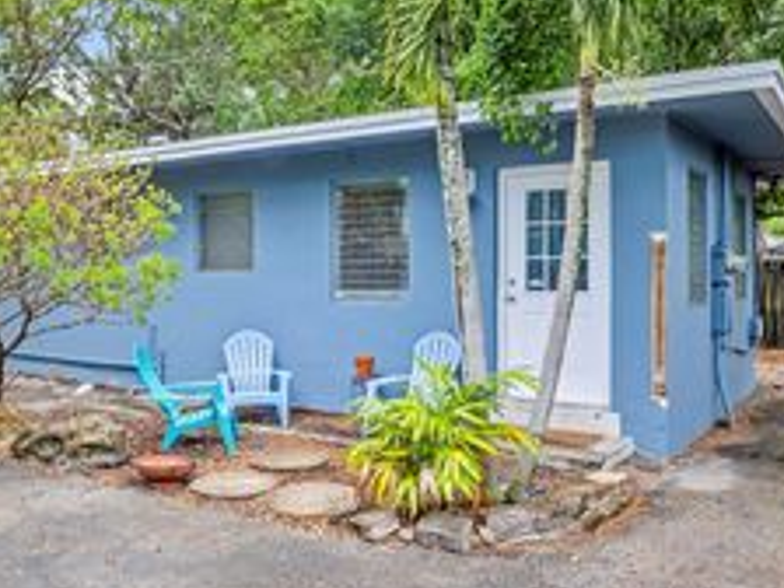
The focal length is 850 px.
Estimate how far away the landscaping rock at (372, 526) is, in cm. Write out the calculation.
Endpoints: (350, 524), (400, 520)
Physical size ≈ 28.6 cm
Size in pixels = √((400 − 350)² + (524 − 520)²) = 50 px
Distance = focal length × physical size ÷ size in pixels = 850 × 28.6 ÷ 50 = 486.2 cm
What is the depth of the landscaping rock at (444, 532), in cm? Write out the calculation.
Endpoints: (412, 530), (477, 534)
Physical size ≈ 34.8 cm
Size in pixels = √((477 − 412)² + (534 − 530)²) = 65 px
Distance = focal length × physical size ÷ size in pixels = 850 × 34.8 ÷ 65 = 455.1 cm
